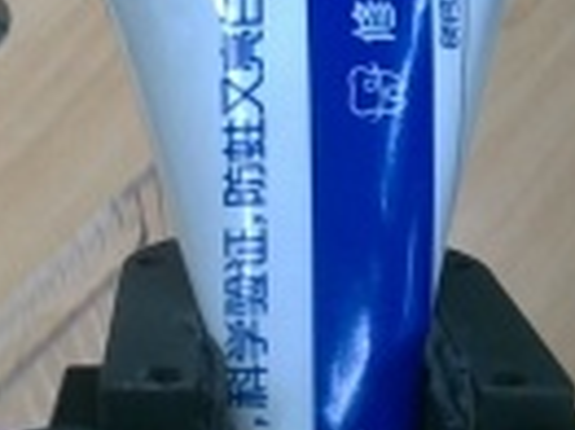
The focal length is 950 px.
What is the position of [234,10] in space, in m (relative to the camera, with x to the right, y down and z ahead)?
(-0.005, -0.018, 0.089)

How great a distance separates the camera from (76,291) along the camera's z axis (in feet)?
1.057

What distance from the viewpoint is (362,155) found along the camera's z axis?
8.9 centimetres

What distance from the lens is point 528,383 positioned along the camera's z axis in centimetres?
8.3

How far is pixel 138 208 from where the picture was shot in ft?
1.128

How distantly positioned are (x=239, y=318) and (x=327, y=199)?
0.014 meters

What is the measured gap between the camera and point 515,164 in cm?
36.5

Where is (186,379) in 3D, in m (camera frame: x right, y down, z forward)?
(-0.009, 0.014, 0.081)

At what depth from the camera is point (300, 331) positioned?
0.292 feet

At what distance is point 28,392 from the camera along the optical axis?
0.984ft

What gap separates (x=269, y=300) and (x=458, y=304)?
0.021m

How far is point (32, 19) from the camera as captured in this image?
39.5 cm

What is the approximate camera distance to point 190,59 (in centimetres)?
9.0

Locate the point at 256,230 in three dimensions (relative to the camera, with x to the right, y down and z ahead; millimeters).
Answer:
(-3, 2, 89)
